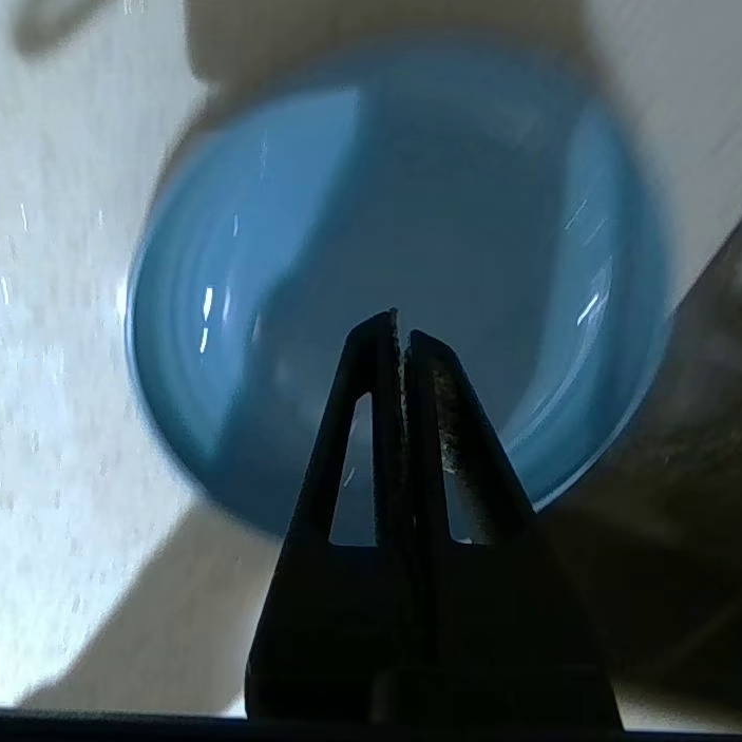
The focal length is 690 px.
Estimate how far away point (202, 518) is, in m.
0.294
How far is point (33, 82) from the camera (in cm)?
20.3
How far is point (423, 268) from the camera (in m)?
0.258
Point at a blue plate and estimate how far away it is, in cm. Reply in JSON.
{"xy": [422, 186], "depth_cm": 24.2}
